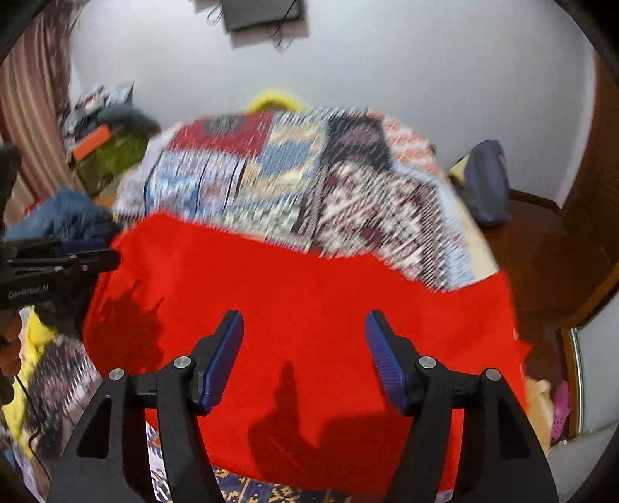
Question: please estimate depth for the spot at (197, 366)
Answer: Depth: 0.071 meters.

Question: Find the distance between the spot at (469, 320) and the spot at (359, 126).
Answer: Best guess: 0.461 meters.

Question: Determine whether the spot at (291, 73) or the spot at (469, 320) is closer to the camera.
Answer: The spot at (469, 320) is nearer the lens.

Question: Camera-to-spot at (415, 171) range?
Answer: Roughly 0.393 meters.

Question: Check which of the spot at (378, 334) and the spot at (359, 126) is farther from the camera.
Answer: The spot at (359, 126), it's more distant.

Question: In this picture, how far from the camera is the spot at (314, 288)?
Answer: It's about 0.228 meters away.

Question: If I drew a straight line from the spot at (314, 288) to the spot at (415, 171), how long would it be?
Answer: My estimate is 0.323 meters.

